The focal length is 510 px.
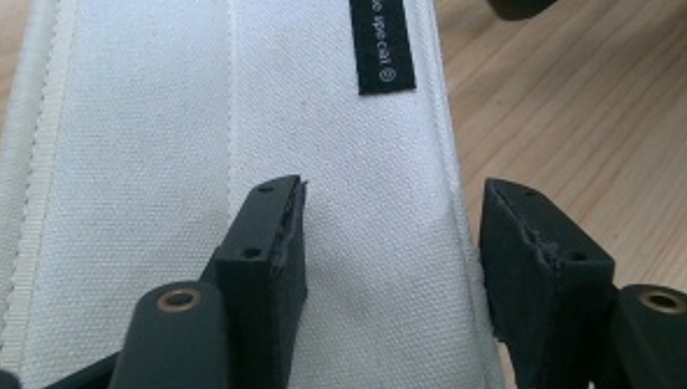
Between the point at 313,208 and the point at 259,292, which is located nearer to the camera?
the point at 259,292

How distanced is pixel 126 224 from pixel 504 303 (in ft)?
0.30

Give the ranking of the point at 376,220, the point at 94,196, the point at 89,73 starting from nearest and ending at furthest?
the point at 376,220 → the point at 94,196 → the point at 89,73

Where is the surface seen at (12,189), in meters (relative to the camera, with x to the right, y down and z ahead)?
(-0.086, -0.001, 0.134)

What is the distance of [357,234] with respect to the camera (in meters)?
0.11

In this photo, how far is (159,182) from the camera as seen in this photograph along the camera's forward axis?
132mm

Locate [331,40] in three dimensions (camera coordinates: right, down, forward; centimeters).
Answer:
(-0.3, -4.2, 14.3)

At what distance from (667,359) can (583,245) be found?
0.069 ft

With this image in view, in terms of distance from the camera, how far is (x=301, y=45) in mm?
146

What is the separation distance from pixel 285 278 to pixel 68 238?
70mm

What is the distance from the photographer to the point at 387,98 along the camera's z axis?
0.13 m

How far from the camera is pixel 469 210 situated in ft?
0.54

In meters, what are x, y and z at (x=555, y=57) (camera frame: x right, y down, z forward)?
(0.085, -0.055, 0.203)

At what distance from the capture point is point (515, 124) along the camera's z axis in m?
0.18

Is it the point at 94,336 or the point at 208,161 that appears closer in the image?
the point at 94,336

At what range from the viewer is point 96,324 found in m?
0.11

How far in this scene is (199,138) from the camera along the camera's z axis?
138 millimetres

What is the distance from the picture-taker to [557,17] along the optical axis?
0.21 metres

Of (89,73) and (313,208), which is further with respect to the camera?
(89,73)

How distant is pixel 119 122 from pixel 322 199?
67mm

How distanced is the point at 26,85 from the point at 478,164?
0.14m

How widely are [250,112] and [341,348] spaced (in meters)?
0.07

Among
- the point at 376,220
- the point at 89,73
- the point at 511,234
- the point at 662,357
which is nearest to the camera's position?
the point at 662,357
